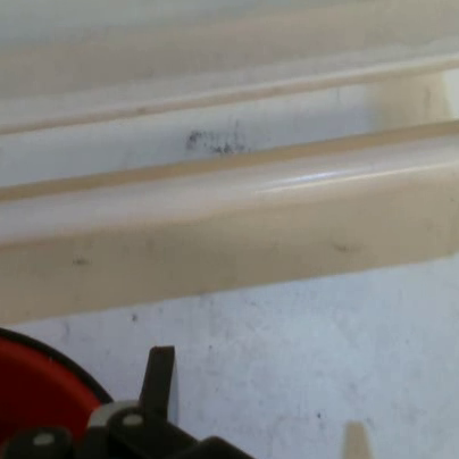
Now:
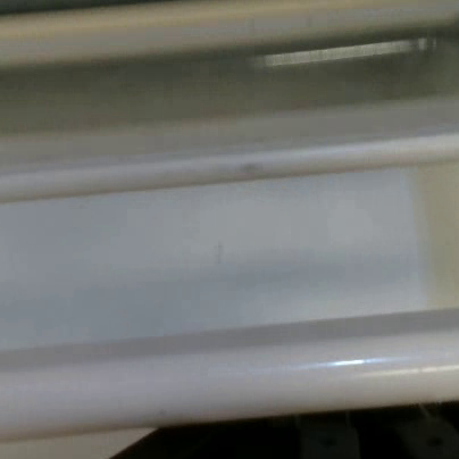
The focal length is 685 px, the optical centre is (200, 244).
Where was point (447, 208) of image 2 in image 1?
out of view
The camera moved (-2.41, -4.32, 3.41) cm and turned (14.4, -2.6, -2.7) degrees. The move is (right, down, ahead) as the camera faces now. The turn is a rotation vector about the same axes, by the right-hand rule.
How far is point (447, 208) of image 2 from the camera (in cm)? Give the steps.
Match in image 1: out of view, so can't triangulate
Depth ~ 34.3 cm
